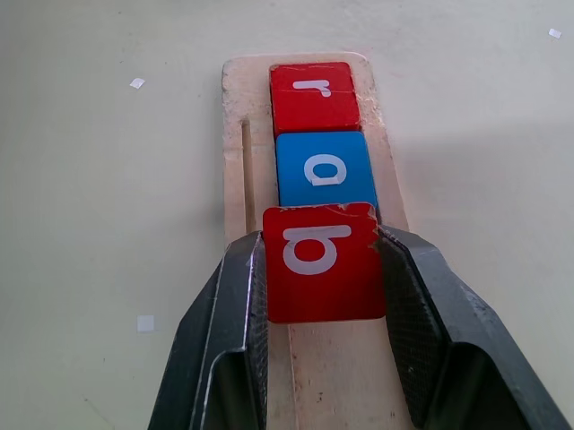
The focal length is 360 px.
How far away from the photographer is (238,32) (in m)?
0.161

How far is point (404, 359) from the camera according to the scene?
74 millimetres

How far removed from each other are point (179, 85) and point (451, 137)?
11.2 cm

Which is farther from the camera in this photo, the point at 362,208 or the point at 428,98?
the point at 428,98

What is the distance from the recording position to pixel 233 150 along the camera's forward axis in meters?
0.133

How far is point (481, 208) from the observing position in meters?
0.123

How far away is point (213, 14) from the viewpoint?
0.166 meters

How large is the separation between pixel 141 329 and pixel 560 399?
12.6cm

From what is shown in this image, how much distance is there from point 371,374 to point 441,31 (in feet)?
0.486

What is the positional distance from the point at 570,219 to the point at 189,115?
0.146 m

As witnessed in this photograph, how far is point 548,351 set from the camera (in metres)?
0.105

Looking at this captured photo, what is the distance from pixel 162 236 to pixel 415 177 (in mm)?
93

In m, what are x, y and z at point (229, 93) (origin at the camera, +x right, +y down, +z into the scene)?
(-0.022, -0.049, 0.143)

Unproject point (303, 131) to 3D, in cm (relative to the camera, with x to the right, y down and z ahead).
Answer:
(0.8, -3.1, 13.1)

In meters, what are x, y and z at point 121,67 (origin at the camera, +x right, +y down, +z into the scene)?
(-0.072, -0.066, 0.155)

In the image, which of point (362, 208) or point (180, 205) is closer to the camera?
point (362, 208)

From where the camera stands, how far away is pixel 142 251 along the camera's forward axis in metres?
0.121

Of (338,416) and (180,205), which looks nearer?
(338,416)

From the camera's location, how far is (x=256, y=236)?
0.093m

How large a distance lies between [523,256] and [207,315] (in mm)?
107

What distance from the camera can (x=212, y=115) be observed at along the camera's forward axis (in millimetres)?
143
